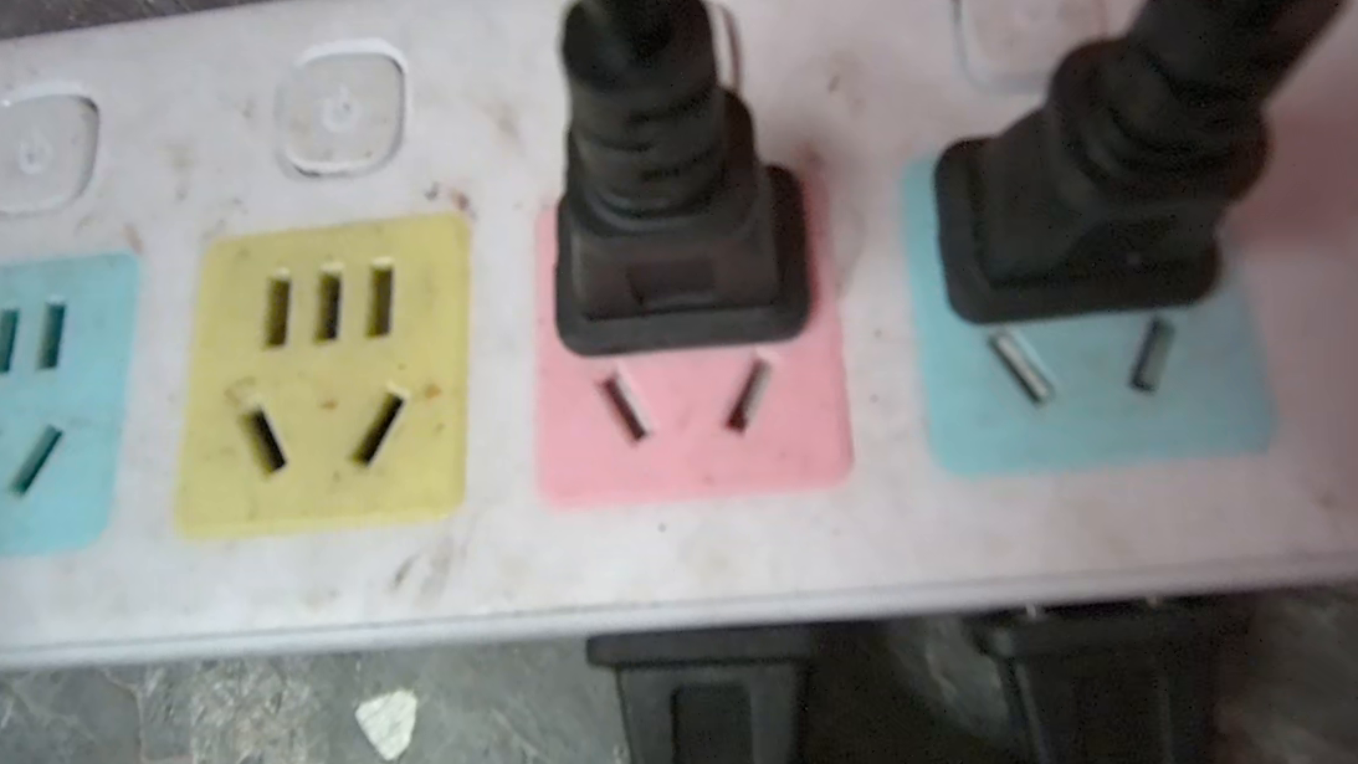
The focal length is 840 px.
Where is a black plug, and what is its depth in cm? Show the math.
Location: (1086, 204)
Edge pixels: (1071, 52), (1220, 219)
Size in the image = sqrt((1220 - 1071)^2 + (219 - 52)^2) = 224 px
Real size: about 1.8 cm
Depth = focal length * real size / size in the image = 840 * 1.8 / 224 = 6.8 cm
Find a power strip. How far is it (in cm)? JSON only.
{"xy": [174, 256], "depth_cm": 9.9}
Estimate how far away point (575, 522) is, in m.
0.085
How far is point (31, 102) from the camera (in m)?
0.106
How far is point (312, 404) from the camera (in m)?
0.092
